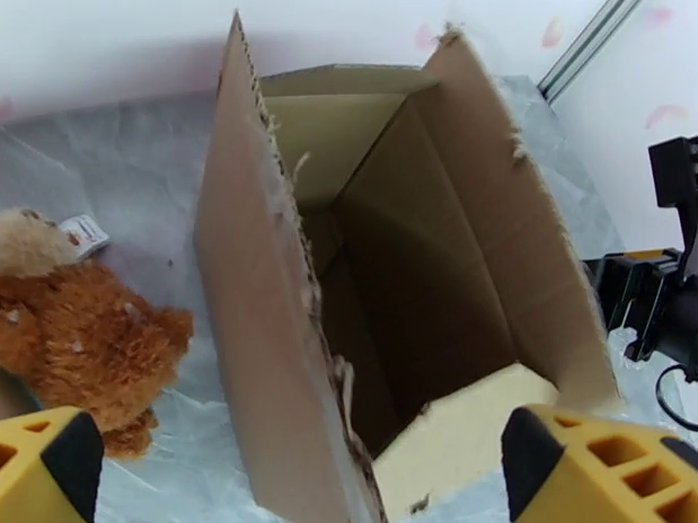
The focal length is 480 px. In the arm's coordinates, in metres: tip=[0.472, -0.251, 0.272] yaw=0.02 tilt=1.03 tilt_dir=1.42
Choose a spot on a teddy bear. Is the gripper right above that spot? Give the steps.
Teddy bear: pixel (55, 318)
Going straight down, the gripper lands at: (204, 447)
Gap right in the picture ≈ -0.101 m
Gap up in the picture ≈ 0.062 m
Picture right, in the arm's axes = (cos(yaw), sin(yaw)) = (cos(0.02), sin(0.02)) = (1.000, 0.020)
Picture up, in the arm's axes = (-sin(yaw), cos(yaw)) = (-0.020, 1.000)
Move = gap right · picture right + gap up · picture up = -0.101 · (1.000, 0.020) + 0.062 · (-0.020, 1.000) = (-0.102, 0.060) m
Goal = tip + move = (0.472, -0.251) + (-0.102, 0.060) = (0.370, -0.191) m
Length of the move = √((-0.102)² + 0.060²) = 0.118 m
Lined up (within 0.02 m)? 0.118 ≥ 0.02, so no
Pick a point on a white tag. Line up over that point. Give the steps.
White tag: pixel (89, 237)
Going straight down, the gripper lands at: (204, 447)
Gap right in the picture ≈ -0.107 m
Gap up in the picture ≈ 0.154 m
Picture right, in the arm's axes = (cos(yaw), sin(yaw)) = (cos(0.02), sin(0.02)) = (1.000, 0.020)
Picture up, in the arm's axes = (-sin(yaw), cos(yaw)) = (-0.020, 1.000)
Move = gap right · picture right + gap up · picture up = -0.107 · (1.000, 0.020) + 0.154 · (-0.020, 1.000) = (-0.110, 0.152) m
Goal = tip + move = (0.472, -0.251) + (-0.110, 0.152) = (0.362, -0.099) m
Length of the move = √((-0.110)² + 0.152²) = 0.188 m
Lined up before moving (within 0.02 m)? 0.188 ≥ 0.02, so no
